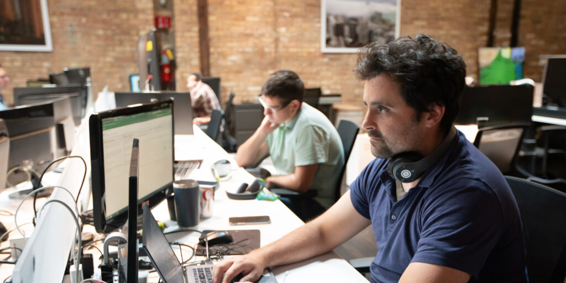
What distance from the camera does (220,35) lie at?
19.2 feet

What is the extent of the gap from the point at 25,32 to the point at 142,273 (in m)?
5.75

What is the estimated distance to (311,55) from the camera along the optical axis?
6.32 m

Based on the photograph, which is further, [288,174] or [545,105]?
[545,105]

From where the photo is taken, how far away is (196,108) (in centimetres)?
478

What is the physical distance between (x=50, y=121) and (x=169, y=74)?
12.9 feet

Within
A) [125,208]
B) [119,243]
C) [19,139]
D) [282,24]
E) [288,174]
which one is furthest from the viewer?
[282,24]

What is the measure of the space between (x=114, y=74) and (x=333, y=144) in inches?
189

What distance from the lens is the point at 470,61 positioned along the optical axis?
701cm

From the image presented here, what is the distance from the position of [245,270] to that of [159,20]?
5.46 metres

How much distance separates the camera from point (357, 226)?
53.8 inches

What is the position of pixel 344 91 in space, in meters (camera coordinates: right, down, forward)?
(1.04, -0.86, 6.62)

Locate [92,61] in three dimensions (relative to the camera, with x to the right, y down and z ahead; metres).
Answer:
(-2.84, -1.19, 5.79)

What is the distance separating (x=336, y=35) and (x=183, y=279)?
19.1ft

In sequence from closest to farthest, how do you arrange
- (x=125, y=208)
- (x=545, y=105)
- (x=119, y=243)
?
(x=119, y=243)
(x=125, y=208)
(x=545, y=105)

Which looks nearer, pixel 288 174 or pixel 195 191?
pixel 195 191

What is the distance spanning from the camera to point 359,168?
279 centimetres

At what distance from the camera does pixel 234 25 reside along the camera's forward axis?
586cm

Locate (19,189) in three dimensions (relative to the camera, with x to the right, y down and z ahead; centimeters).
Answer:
(-132, 24, 194)

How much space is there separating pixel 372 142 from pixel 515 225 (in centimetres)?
43

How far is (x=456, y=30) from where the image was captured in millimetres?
6836

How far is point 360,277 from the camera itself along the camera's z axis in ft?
3.82
